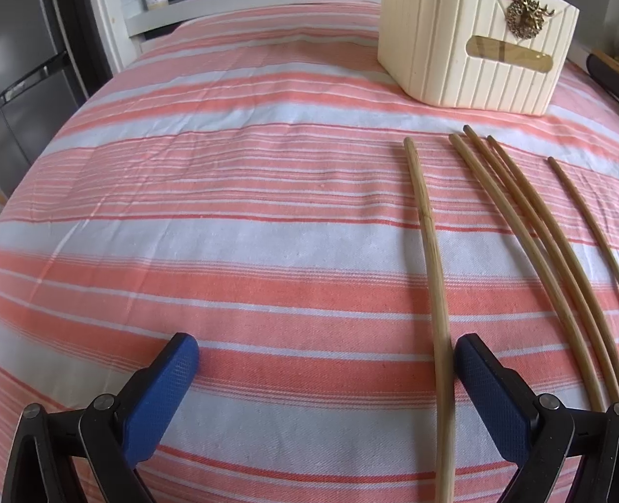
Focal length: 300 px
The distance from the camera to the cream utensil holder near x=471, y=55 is 6.5 in.
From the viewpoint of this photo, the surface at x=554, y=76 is 6.7 in away.
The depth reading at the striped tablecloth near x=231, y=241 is 5.5 in.
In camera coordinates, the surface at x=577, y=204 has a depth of 5.7 in.
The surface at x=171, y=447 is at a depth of 3.4 in.
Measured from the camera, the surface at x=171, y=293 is 4.9 in away.
